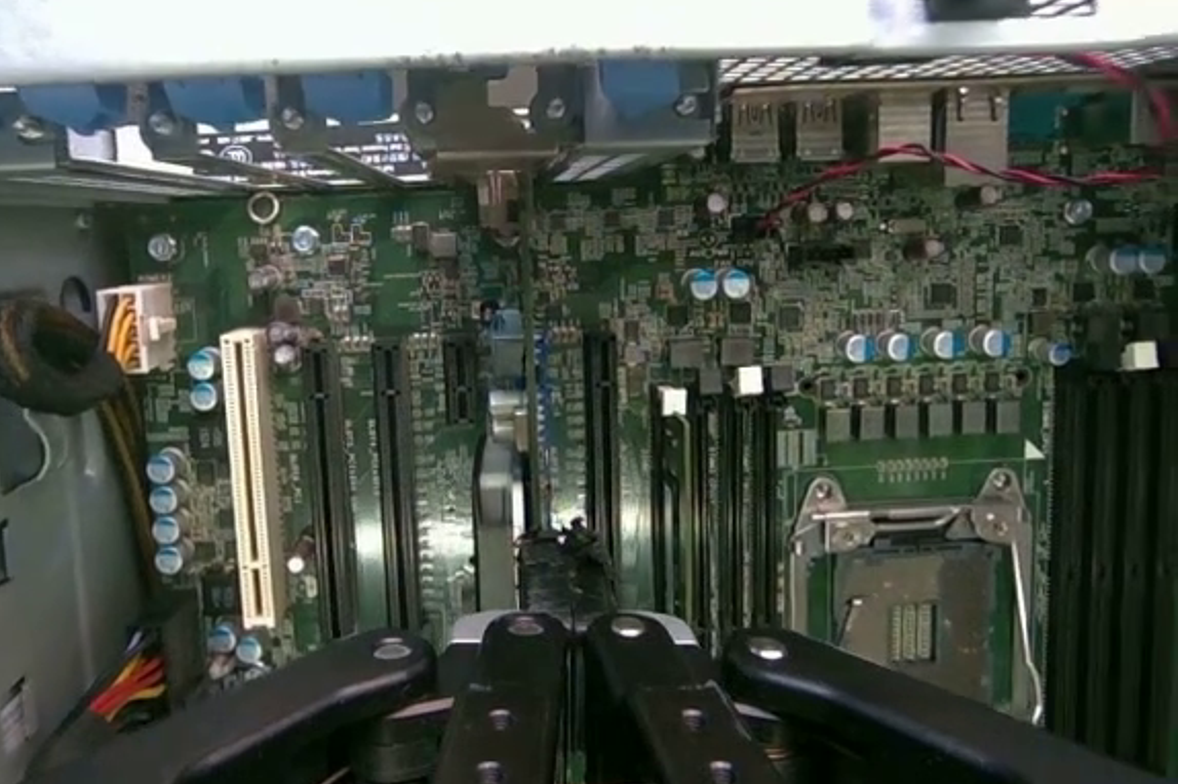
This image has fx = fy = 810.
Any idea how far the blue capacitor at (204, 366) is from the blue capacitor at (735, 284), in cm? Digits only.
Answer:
15.4
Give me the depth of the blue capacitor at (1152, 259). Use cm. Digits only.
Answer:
23.5
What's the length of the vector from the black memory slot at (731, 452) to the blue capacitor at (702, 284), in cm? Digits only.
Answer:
5.3
